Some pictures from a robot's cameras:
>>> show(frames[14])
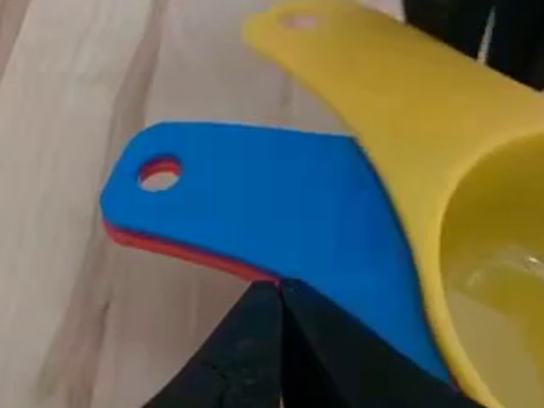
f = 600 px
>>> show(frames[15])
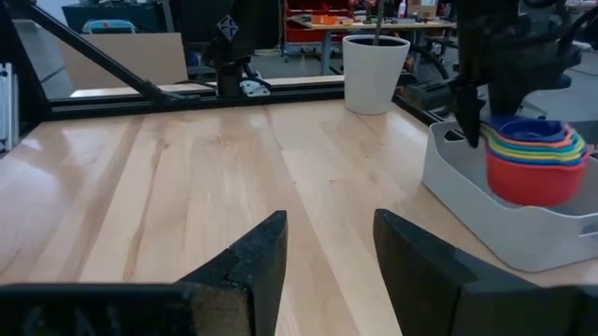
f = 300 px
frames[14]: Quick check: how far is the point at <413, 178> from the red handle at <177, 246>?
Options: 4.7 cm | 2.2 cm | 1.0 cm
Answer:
4.7 cm
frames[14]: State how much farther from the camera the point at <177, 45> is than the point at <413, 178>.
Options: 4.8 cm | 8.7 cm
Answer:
8.7 cm
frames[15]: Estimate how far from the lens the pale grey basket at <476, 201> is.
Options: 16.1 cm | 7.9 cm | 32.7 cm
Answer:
32.7 cm
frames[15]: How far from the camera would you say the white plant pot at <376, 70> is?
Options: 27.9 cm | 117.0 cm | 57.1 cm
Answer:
57.1 cm
